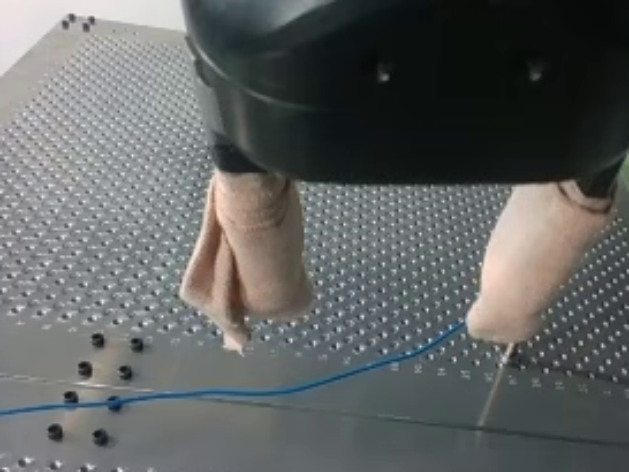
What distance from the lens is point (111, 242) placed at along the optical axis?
66.5cm

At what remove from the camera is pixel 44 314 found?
0.582 m

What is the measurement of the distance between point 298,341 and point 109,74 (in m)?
0.541

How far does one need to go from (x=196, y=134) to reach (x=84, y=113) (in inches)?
5.35

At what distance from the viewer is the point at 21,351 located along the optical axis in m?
0.547

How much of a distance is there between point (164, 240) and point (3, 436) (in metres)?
0.243

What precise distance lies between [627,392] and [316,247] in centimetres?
31.2

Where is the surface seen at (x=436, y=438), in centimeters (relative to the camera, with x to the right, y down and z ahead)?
(9.1, 15.2, 51.7)

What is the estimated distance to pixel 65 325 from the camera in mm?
574

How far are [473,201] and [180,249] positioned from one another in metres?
0.339

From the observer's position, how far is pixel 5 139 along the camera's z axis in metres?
0.794

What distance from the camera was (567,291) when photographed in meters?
0.679

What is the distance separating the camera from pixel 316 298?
2.085 feet

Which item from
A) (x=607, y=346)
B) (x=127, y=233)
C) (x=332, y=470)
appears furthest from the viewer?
(x=127, y=233)

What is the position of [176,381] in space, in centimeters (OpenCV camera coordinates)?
(-10.5, 11.0, 53.7)

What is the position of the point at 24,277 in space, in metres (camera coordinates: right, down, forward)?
(-0.247, 0.036, 0.615)

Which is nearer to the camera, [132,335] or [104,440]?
[104,440]

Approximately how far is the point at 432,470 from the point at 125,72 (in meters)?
0.700

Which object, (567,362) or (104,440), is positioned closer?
(104,440)

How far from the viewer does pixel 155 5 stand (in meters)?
1.493

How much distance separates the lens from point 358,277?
663 mm

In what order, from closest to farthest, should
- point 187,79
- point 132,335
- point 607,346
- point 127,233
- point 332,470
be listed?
1. point 332,470
2. point 132,335
3. point 607,346
4. point 127,233
5. point 187,79

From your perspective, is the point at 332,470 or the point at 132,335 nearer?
the point at 332,470
